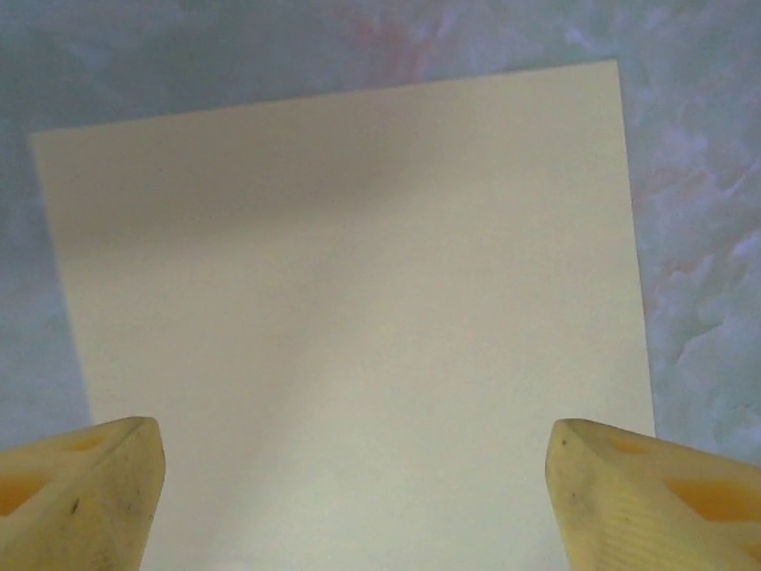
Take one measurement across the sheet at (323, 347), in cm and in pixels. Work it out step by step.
Actual span ~ 19.8 cm
Endpoints: (85, 377), (643, 308)
Apparent span = sqrt((643 - 85)**2 + (377 - 308)**2) = 562 px
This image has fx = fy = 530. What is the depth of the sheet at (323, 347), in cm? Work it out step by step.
Distance = focal length * actual span / apparent span = 530 * 19.8 / 562 = 18.7 cm
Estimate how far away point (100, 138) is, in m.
0.157
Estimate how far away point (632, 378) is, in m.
0.203
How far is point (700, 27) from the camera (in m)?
0.199
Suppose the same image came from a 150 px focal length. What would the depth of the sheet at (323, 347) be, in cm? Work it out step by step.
Distance = focal length * actual span / apparent span = 150 * 19.8 / 562 = 5.3 cm
